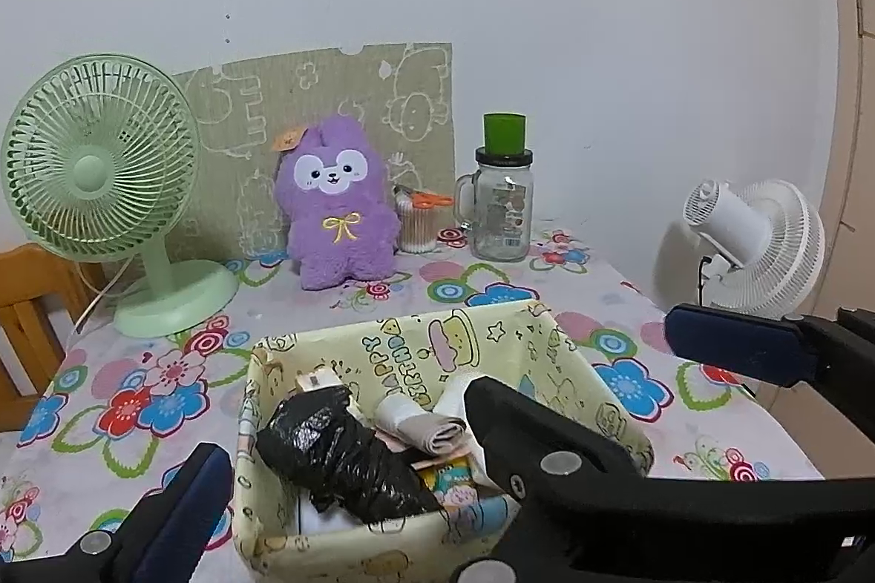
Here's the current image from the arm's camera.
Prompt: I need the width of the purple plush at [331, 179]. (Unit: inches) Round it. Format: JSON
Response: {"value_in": 5}

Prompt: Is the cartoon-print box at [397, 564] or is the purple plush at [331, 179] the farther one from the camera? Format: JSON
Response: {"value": "purple plush"}

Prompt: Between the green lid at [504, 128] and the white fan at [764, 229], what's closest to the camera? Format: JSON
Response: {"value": "green lid"}

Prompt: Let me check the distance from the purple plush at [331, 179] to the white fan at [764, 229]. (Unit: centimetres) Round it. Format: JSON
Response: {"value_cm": 72}

